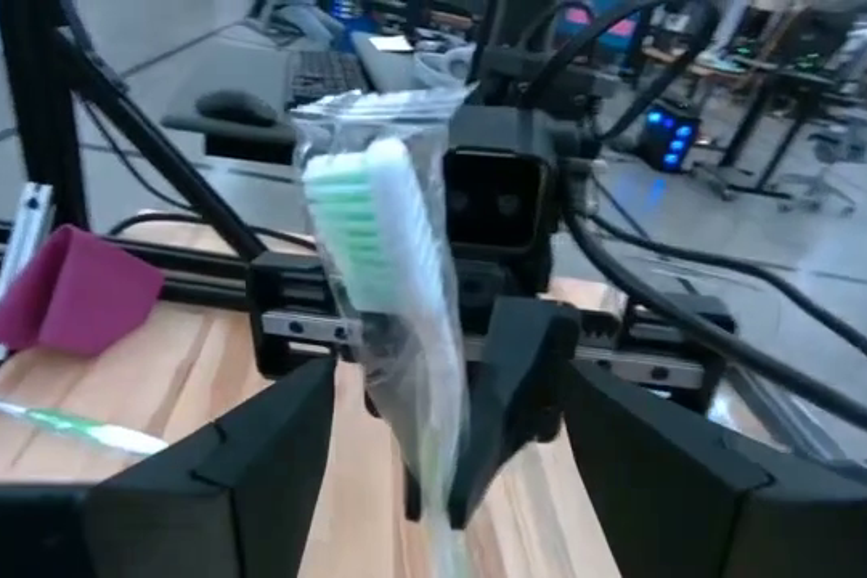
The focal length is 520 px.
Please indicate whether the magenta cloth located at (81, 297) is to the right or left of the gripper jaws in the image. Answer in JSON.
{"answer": "left"}
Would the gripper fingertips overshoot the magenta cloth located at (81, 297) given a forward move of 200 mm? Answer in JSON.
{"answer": false}
